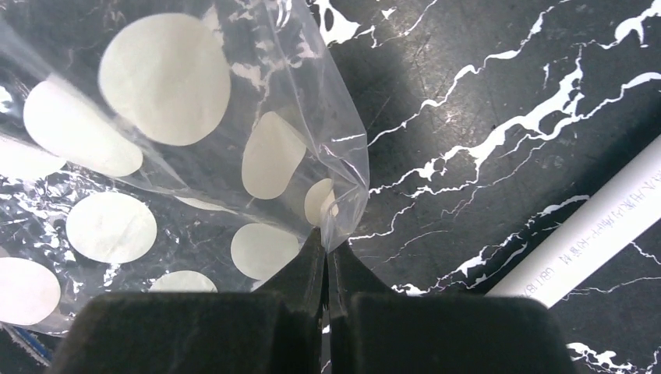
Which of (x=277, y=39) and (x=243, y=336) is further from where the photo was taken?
(x=277, y=39)

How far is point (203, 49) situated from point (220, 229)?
0.095 metres

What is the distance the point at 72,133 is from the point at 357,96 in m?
0.146

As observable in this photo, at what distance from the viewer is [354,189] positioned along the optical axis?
0.191 m

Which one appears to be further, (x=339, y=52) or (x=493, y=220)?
(x=493, y=220)

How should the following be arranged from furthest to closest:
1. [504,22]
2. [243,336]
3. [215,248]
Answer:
[215,248], [504,22], [243,336]

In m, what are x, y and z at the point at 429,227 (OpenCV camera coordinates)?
(0.058, 0.022, 0.198)

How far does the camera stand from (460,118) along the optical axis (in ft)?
0.575

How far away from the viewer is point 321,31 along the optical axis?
0.169m

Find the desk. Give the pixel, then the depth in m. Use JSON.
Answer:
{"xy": [483, 109], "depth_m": 0.172}

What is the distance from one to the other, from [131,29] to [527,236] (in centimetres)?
24.2

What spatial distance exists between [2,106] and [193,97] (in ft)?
0.297

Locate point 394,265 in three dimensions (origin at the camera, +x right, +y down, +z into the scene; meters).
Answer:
(0.040, 0.046, 0.210)

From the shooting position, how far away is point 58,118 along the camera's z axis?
168 millimetres

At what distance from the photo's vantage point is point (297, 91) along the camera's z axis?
0.593 feet

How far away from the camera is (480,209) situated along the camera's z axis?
190 mm

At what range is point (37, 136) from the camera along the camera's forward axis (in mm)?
167

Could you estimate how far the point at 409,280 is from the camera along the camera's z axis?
0.212 metres
